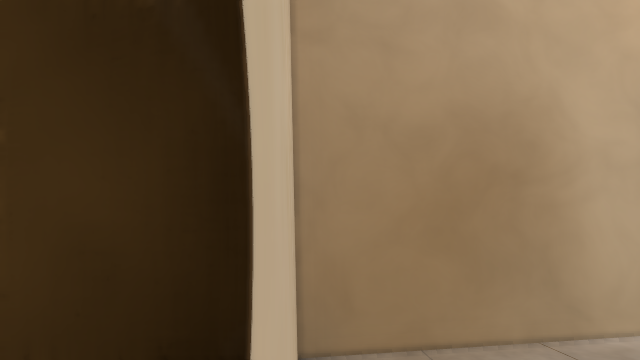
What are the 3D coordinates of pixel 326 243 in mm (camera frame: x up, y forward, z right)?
(-318, 1618, 33)

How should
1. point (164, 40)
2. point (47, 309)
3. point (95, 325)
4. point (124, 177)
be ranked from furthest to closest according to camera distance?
point (164, 40), point (124, 177), point (95, 325), point (47, 309)

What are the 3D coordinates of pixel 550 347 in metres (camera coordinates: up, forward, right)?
(-0.801, 1.543, 1.103)

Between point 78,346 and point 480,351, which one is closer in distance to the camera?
point 78,346

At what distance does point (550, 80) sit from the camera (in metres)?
1.875

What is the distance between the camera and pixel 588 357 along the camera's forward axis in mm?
1410

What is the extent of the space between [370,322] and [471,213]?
768 mm

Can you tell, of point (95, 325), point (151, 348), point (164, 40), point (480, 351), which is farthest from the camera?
point (480, 351)

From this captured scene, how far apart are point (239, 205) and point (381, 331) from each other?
4.440 ft

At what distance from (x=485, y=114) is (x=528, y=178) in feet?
1.373

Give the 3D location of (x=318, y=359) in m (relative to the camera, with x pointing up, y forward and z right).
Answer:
(-0.833, 1.497, -0.007)

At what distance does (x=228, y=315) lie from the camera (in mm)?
389

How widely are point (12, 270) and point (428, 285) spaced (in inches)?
68.01

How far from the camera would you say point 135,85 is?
0.171 meters

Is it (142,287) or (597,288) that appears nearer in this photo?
(142,287)

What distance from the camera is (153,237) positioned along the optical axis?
188mm

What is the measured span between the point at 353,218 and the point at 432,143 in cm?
60.0

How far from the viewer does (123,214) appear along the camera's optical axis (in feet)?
0.511

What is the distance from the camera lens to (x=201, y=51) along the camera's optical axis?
29.7cm

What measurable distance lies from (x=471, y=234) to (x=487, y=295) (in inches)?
12.21

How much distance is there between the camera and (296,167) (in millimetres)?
1673

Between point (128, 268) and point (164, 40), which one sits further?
point (164, 40)

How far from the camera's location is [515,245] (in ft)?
5.541
